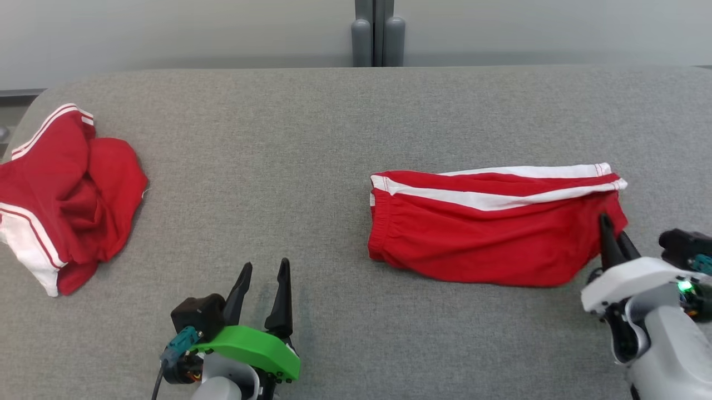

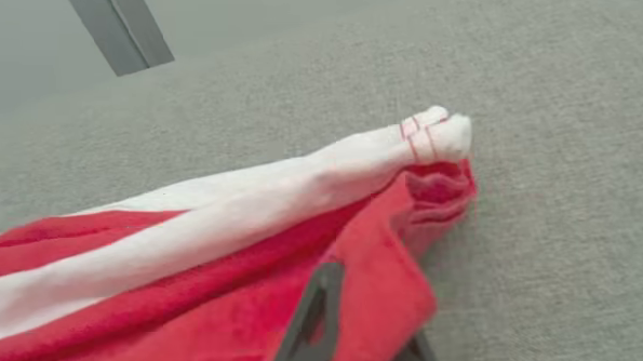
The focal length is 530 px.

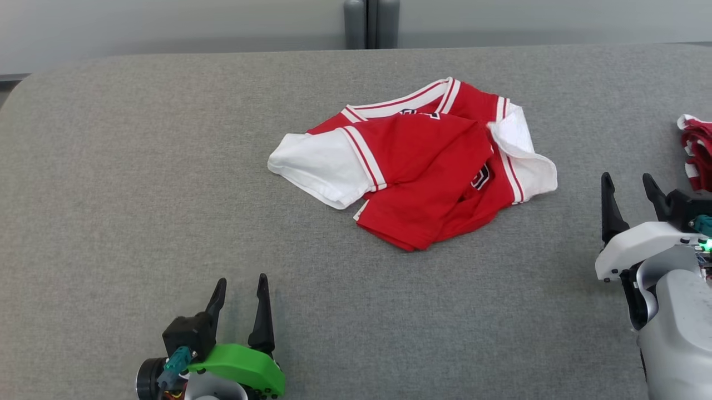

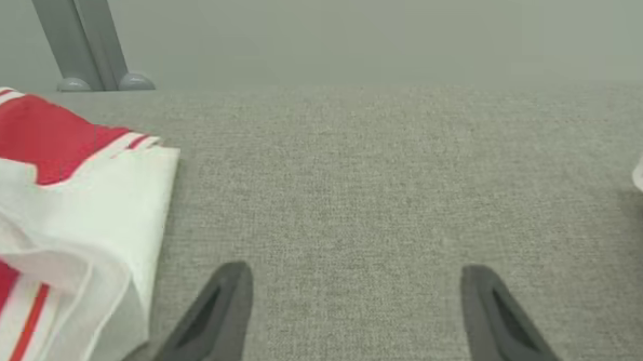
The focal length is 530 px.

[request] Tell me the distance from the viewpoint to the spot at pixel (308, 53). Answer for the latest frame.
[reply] 61.9 cm.
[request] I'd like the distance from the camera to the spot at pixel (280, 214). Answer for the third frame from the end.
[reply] 15.4 cm.
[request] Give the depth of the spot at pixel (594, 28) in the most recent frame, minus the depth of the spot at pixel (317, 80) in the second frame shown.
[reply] 33.9 cm.
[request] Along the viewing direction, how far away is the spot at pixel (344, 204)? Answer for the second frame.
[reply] 15.2 cm.
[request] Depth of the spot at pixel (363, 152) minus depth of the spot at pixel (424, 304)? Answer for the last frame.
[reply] 7.9 cm.
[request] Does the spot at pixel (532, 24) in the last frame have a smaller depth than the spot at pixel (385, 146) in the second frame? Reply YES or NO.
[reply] NO.
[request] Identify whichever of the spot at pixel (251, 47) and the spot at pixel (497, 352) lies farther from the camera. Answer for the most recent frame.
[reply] The spot at pixel (251, 47).
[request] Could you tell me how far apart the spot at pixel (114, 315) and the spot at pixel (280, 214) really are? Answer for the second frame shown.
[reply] 5.8 cm.
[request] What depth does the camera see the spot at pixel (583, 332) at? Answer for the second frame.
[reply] 13.5 cm.
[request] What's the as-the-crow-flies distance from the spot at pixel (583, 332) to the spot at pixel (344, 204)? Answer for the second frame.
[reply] 7.2 cm.
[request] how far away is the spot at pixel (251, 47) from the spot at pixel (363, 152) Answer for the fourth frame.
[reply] 38.7 cm.
